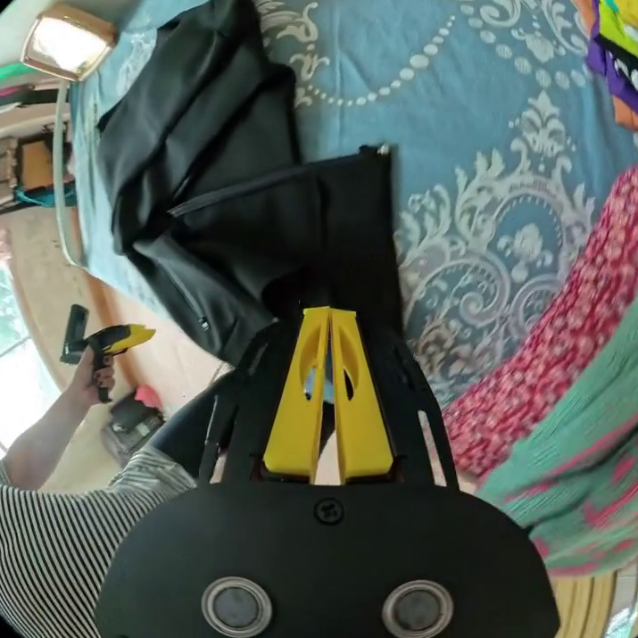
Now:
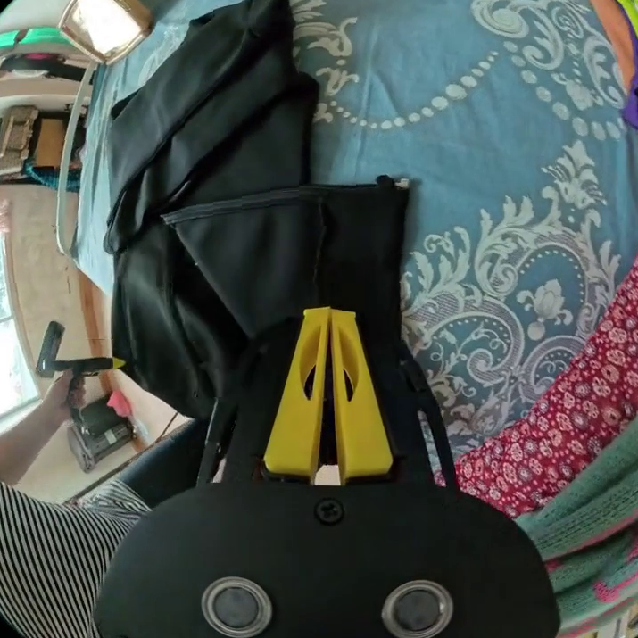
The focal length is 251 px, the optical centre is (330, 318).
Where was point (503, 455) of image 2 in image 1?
[496, 387]
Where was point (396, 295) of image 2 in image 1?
[391, 250]
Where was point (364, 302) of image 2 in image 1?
[362, 261]
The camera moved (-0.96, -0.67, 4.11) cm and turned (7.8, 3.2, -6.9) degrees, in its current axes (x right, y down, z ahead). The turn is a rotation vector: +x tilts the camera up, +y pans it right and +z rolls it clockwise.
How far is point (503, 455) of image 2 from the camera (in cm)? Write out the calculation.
In image 1: (496, 387)
Lens distortion: too large to triangulate
Estimated depth ≈ 18.8 cm
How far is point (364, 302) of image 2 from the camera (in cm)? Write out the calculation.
In image 1: (362, 261)
Lens distortion: small
With the camera's turn undone = (362, 261) rotated by (-7.8, -3.2, 6.9) degrees = (352, 300)
Shift in x = 352 − 364 = -12 px
Pixels from centre = 352 − 330 = 22 px
Depth = (focal length × move right − pixels from centre × move ahead) / shift = (251 × (-0.96) − 22 × 4.11) / (-12) = (-240.96 − 90.42) / (-12) = -331.38 / (-12) = 27.6 cm
